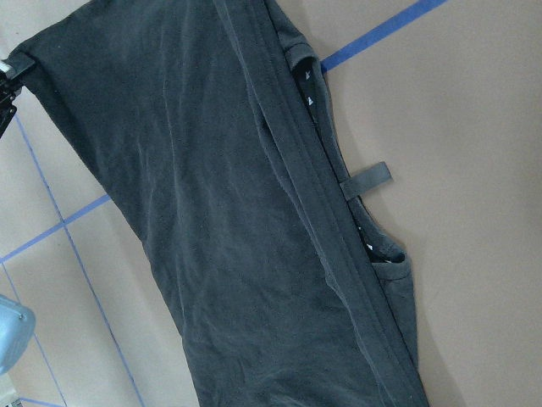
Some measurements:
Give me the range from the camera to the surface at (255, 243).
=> approximately 41.6 cm
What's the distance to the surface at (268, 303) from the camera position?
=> approximately 42.9 cm
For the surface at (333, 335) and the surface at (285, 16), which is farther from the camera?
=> the surface at (333, 335)
